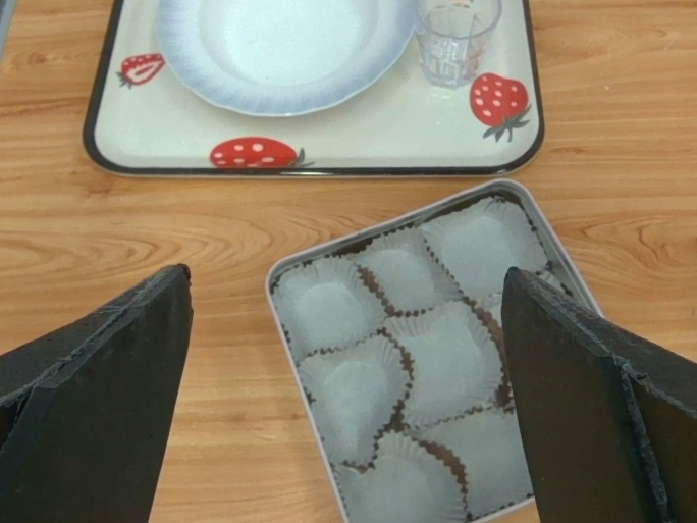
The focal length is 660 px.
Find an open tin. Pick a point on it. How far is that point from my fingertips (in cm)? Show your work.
Where the fingertips would meet: pixel (346, 287), depth ~ 14.9 cm
Open tin: pixel (274, 290), depth ~ 43.3 cm
Forward = object depth - fingertip depth = 43.3 - 14.9 = 28.4 cm
Right of the fingertips ~ -4.8 cm
Down from the fingertips ~ 3.8 cm
Total distance = sqrt(forward**2 + right**2 + down**2) = sqrt(28.4**2 + (-4.8)**2 + 3.8**2) = 29.1 cm
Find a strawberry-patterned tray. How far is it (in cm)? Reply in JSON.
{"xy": [131, 120], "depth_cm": 53.1}
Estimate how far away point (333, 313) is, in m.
0.425
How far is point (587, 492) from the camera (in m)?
0.096
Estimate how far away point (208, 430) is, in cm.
42.7
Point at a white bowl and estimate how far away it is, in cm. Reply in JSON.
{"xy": [285, 13], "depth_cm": 55.7}
